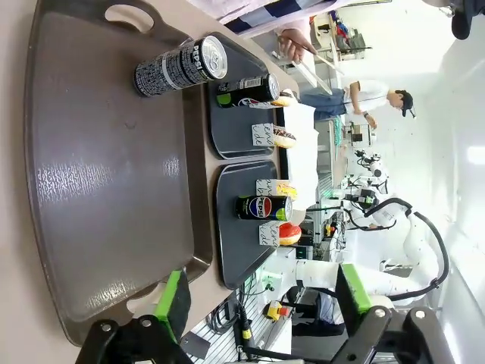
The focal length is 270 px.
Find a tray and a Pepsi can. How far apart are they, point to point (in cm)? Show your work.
Tray: at (115, 202), depth: about 30.6 cm
Pepsi can: at (251, 208), depth: about 56.2 cm
Offset across the image: about 17.3 cm
Depth offset = 56.2 - 30.6 = 25.6 cm
Total distance = sqrt(offset across the image^2 + depth offset^2) = sqrt(17.3^2 + 25.6^2) = 30.9 cm
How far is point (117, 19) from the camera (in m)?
0.288
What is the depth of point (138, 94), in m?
0.334
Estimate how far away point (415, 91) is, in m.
3.232
